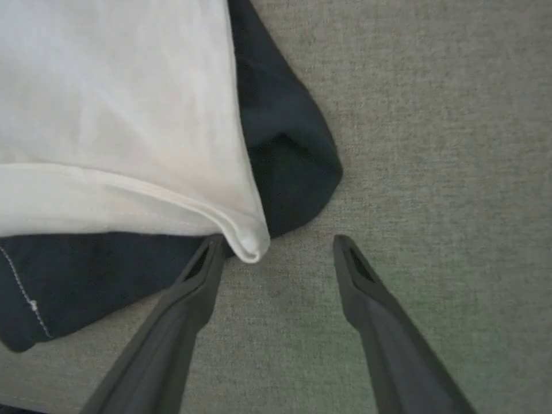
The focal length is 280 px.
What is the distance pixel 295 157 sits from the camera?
0.11 meters

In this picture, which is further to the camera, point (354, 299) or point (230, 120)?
point (230, 120)

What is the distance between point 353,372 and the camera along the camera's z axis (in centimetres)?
10.6

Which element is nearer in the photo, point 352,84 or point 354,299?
point 354,299

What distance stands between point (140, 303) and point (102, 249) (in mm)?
28

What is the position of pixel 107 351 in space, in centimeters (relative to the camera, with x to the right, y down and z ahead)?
(-7.5, 6.4, 12.4)

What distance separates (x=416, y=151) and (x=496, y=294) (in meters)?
0.06

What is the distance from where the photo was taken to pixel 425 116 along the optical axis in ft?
0.35

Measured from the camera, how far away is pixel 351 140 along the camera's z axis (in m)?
0.11

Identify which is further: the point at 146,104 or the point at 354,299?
the point at 146,104

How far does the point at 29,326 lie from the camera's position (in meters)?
0.11

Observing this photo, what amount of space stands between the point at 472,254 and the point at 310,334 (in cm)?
6.7

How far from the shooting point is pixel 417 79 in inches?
4.33

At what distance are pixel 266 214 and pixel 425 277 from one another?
0.06 m

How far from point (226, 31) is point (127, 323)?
0.13m

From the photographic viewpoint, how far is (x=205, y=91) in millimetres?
110

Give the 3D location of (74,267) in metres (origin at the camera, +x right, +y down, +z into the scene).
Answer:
(-0.083, 0.025, 0.116)

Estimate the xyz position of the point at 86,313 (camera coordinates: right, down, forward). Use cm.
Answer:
(-7.9, 4.5, 11.7)

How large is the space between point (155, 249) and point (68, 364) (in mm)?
75

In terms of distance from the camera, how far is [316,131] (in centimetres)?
10.4

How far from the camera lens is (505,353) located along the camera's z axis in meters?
0.10
